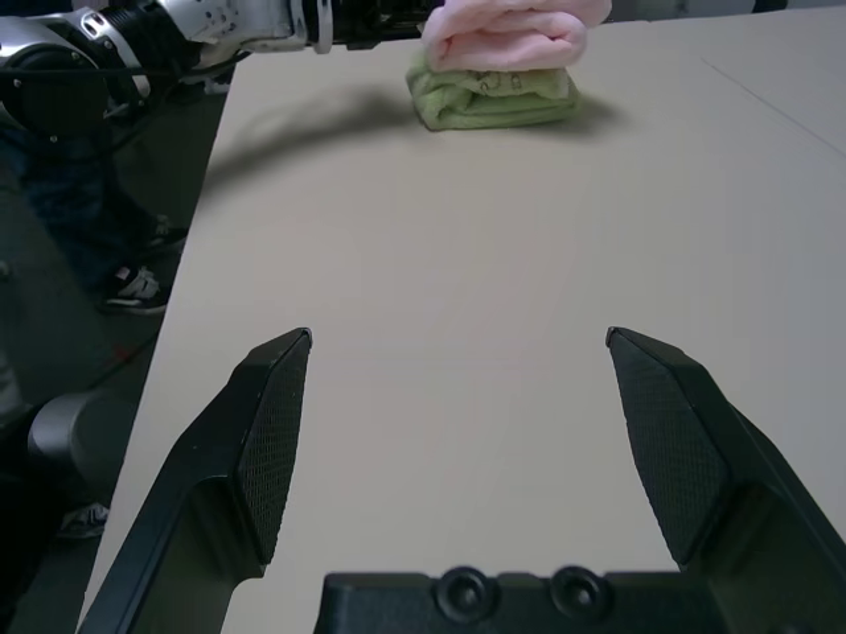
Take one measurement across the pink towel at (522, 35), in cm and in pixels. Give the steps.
True size ≈ 13.5 cm
Edge pixels: (423, 35), (586, 35)
Apparent size = 586 − 423 = 163 px
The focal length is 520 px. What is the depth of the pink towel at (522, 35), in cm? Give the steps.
Depth = focal length × true size / apparent size = 520 × 13.5 / 163 = 43.1 cm
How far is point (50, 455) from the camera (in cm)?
39.7
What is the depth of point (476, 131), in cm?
48.8
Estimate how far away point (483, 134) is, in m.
0.483
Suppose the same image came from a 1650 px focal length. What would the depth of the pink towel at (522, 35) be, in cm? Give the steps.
Depth = focal length × true size / apparent size = 1650 × 13.5 / 163 = 136.7 cm
